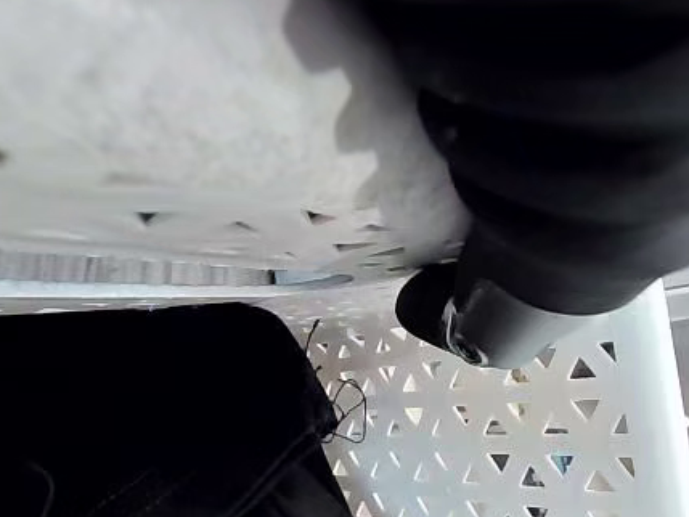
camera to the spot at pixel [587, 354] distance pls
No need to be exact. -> roughly 143 millimeters
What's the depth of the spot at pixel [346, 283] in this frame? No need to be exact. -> roughly 130 millimeters
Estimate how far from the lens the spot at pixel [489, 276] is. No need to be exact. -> roughly 81 millimeters
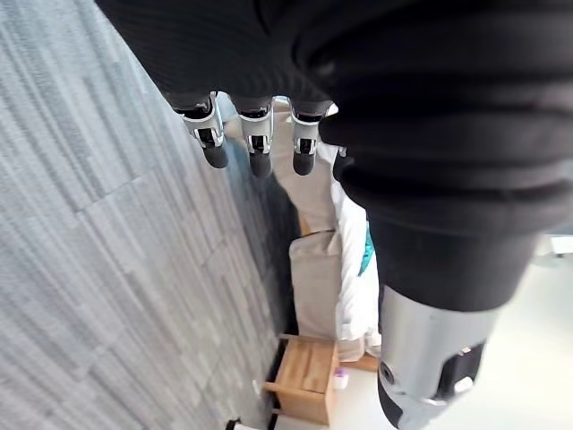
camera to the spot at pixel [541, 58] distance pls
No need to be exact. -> roughly 43 millimeters
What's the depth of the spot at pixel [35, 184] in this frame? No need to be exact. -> roughly 617 millimeters
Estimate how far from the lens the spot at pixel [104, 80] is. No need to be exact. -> roughly 763 millimeters
